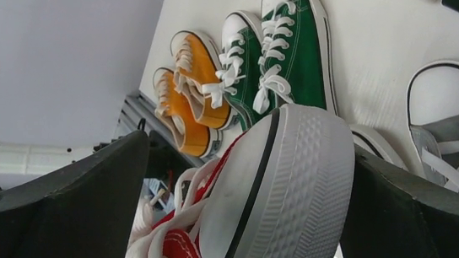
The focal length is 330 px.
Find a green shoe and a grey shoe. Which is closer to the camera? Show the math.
Green shoe: at (295, 64), depth ≈ 39.7 cm
Grey shoe: at (458, 104), depth ≈ 26.7 cm
Depths: 26.7 < 39.7
Closer to the camera: grey shoe
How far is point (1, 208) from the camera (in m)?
0.06
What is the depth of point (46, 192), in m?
0.08
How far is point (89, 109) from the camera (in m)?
0.86
